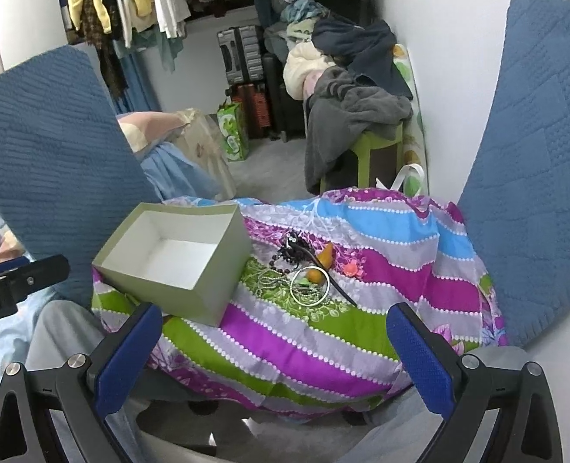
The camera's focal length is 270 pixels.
Tell me the distance from the camera to point (483, 304). Report lengths in metres. Answer in JSON. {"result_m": 0.333}
Judging from the image, how far is point (392, 13) from point (86, 160)? Report lengths in metres. Answer in JSON. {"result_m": 1.391}
What's the camera's distance to point (352, 16)? Report lengths in metres. Answer in JSON. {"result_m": 1.099}
what depth is point (356, 387) at
Report lengths in metres. Answer in JSON. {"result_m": 0.325}
